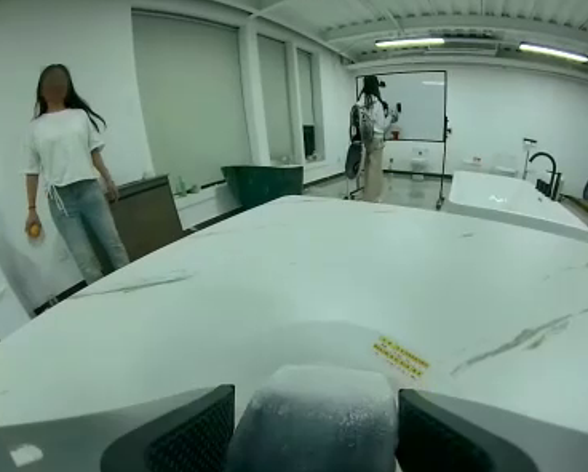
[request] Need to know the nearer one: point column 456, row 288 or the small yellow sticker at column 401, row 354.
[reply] the small yellow sticker at column 401, row 354
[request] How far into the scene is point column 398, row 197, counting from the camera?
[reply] 3.32 m
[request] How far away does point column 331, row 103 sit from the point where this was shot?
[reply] 4.56 m
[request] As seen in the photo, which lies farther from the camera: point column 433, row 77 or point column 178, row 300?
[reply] point column 433, row 77
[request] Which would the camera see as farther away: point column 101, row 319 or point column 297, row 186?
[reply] point column 297, row 186
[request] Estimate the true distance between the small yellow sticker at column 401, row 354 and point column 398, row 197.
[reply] 3.55 m
